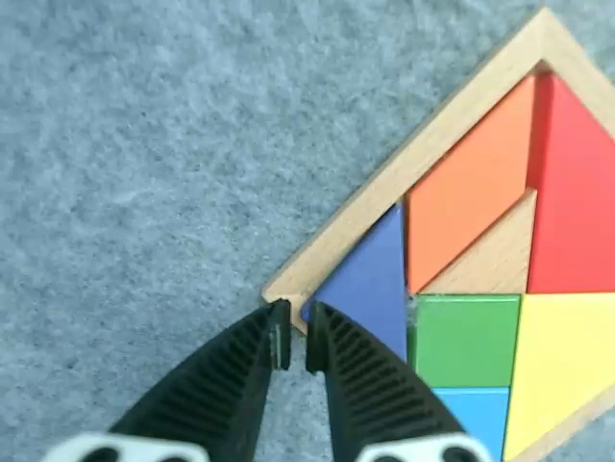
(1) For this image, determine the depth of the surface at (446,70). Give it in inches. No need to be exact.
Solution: 5 inches
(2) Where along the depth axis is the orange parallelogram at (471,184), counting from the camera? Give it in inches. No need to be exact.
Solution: 5 inches
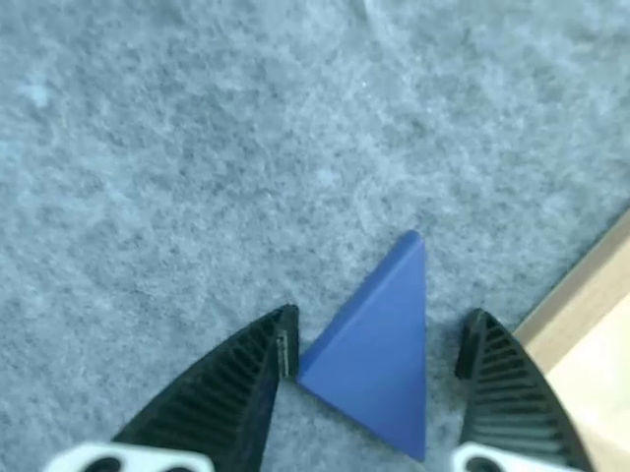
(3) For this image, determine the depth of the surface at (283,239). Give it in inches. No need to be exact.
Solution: 5 inches
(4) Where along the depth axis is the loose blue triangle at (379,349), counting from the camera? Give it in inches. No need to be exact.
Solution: 5 inches
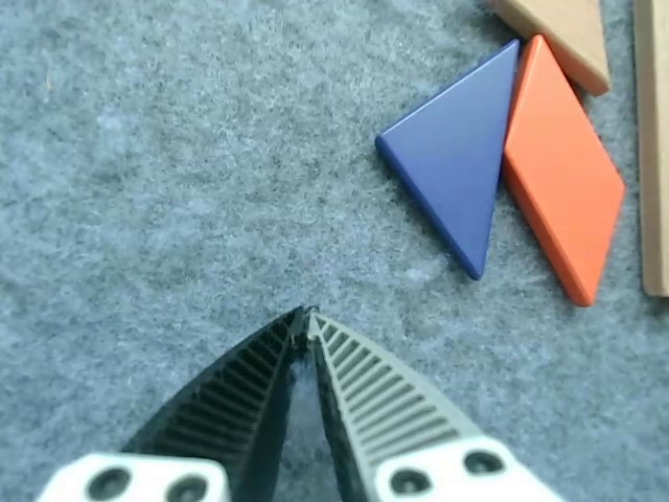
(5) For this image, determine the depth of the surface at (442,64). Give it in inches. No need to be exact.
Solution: 5 inches
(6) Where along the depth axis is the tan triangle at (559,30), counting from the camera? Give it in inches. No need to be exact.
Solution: 5 inches
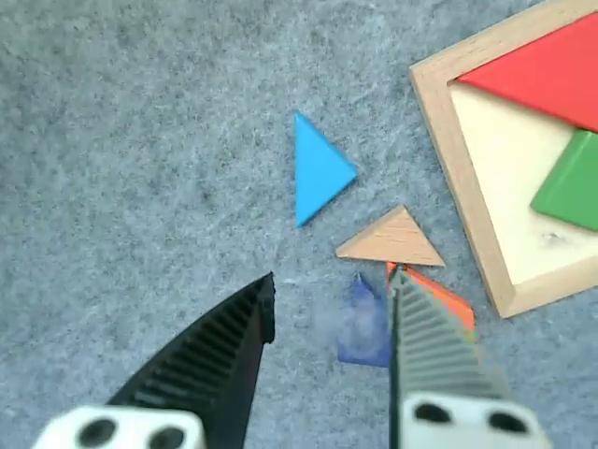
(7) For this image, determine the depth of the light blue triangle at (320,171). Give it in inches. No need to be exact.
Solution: 6 inches
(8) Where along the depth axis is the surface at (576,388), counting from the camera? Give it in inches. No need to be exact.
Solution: 9 inches
